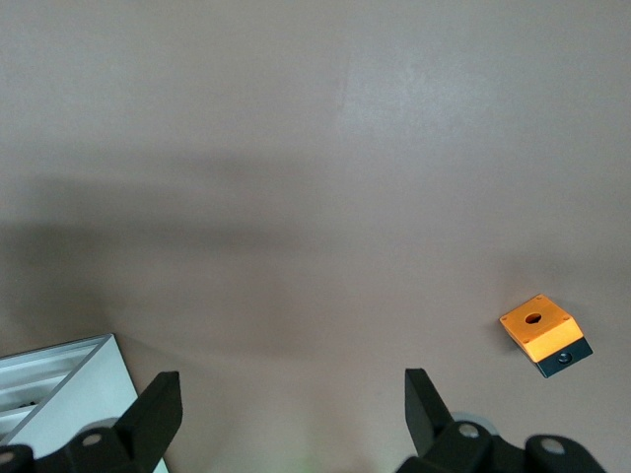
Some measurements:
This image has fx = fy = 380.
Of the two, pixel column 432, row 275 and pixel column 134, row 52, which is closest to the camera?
pixel column 134, row 52

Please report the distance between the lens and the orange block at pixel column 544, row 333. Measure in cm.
approximately 49.5 centimetres

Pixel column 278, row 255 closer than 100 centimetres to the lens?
yes

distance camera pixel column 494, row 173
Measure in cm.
approximately 51.2 centimetres

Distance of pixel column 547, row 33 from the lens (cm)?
approximately 46.3 centimetres

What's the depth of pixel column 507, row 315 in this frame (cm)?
approximately 56.5 centimetres

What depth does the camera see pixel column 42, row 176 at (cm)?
approximately 51.5 centimetres

